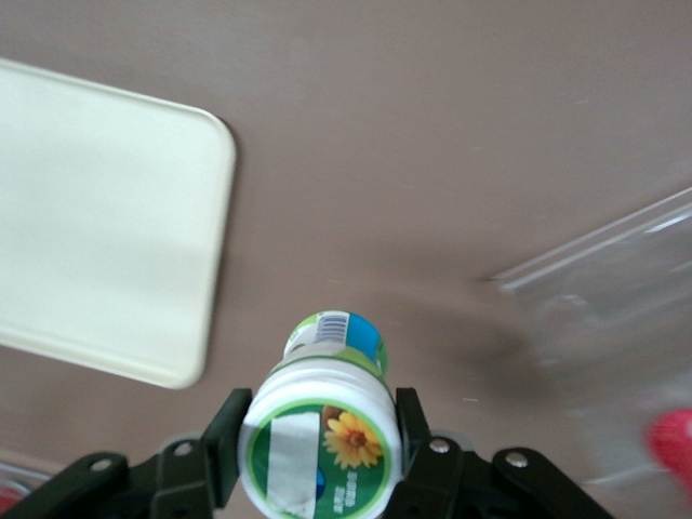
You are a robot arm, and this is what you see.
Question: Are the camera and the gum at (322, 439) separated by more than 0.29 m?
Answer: no

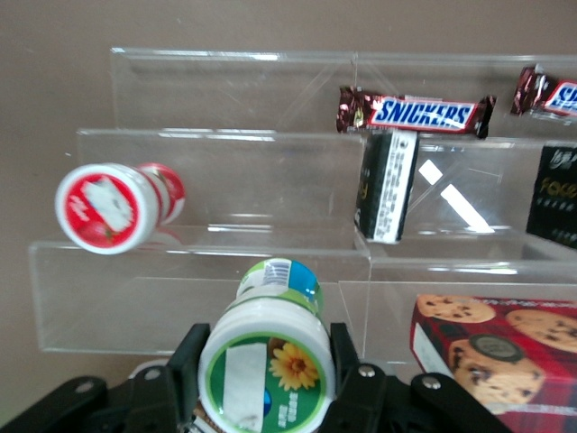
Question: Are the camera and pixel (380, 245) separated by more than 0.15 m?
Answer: yes

